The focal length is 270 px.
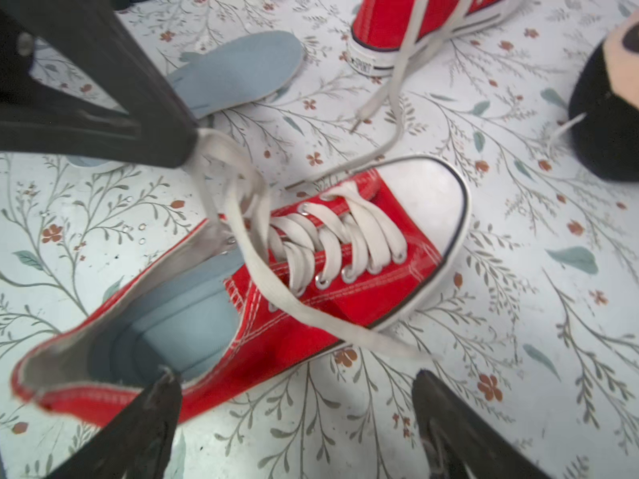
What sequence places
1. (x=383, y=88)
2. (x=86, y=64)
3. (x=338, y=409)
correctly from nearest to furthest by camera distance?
(x=86, y=64), (x=338, y=409), (x=383, y=88)

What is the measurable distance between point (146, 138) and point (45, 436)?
18.4 cm

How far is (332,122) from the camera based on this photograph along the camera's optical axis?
0.253 meters

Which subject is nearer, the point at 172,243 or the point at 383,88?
the point at 172,243

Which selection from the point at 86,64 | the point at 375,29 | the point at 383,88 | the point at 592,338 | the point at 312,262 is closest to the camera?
the point at 86,64

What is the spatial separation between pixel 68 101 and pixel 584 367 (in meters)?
0.289

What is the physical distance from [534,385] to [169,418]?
20.3 cm

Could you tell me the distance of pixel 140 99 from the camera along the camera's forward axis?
0.073 m

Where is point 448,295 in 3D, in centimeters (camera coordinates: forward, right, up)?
(19.5, 8.8, -3.6)

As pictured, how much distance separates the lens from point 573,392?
17.7cm

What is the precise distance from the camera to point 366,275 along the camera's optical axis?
0.154 m

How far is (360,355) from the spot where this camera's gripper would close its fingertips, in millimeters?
89

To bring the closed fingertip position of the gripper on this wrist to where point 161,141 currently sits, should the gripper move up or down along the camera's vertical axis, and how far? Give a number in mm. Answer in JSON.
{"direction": "up", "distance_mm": 78}

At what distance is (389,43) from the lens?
9.89 inches

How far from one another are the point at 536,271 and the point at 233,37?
0.361m

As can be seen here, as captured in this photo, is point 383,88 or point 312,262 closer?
point 312,262

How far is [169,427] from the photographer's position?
85mm

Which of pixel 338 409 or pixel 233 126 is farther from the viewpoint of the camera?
pixel 233 126

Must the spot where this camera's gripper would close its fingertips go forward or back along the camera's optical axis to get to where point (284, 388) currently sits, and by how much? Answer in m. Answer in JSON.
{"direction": "forward", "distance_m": 0.069}

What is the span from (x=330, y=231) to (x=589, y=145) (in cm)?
23.4

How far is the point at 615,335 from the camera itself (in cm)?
19.2

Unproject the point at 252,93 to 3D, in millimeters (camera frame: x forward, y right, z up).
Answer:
(256, -67, 134)

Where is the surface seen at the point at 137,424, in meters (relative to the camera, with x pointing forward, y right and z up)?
(0.068, -0.049, -0.046)

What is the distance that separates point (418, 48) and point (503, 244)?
191mm

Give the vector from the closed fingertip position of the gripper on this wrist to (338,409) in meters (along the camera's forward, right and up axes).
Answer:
(0.067, 0.018, -0.046)

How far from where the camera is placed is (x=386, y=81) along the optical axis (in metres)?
0.280

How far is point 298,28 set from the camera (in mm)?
308
